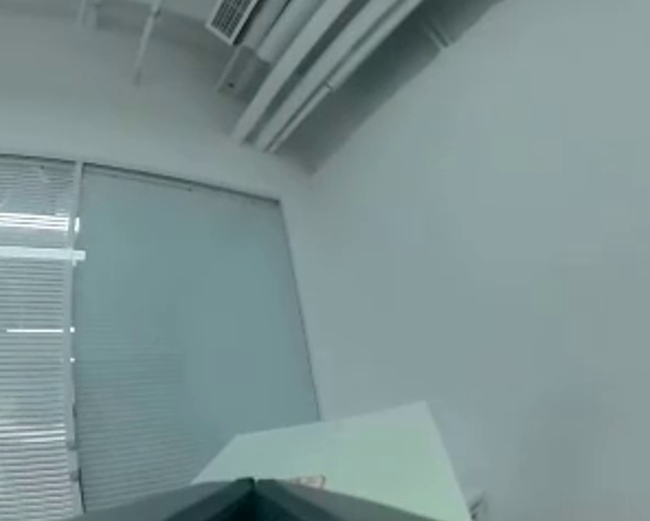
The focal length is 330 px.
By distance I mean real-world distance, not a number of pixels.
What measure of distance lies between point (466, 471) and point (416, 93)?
1.71 m

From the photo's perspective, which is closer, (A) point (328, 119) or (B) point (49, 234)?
(B) point (49, 234)

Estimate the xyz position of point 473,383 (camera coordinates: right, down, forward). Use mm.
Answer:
(592, 458, 1222)

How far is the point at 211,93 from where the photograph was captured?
1975 mm

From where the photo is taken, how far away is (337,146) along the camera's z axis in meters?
2.03

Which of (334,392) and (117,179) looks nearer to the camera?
(117,179)

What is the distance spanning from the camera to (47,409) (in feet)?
2.50

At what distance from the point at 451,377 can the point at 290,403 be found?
69.6 cm

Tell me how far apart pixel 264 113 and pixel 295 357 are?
1.36 m

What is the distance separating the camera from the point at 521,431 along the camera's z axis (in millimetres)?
1040

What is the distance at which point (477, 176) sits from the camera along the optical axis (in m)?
1.35

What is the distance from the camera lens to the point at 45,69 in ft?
4.21

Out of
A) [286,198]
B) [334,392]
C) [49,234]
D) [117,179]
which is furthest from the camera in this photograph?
[286,198]

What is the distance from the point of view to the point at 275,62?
158.2cm

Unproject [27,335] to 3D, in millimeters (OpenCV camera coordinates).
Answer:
(-986, 220, 818)

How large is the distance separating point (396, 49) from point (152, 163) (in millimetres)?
1429

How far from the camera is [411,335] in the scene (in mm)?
1471

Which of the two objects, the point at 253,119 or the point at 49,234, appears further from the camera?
the point at 253,119

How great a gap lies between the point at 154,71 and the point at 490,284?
2.10 m

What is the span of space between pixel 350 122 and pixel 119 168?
1300 millimetres

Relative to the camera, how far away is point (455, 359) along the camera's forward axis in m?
1.30

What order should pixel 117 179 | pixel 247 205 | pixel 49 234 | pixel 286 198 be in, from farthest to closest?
pixel 286 198 > pixel 247 205 > pixel 117 179 > pixel 49 234

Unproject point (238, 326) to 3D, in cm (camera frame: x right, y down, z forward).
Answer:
(-37.4, 28.4, 138.8)
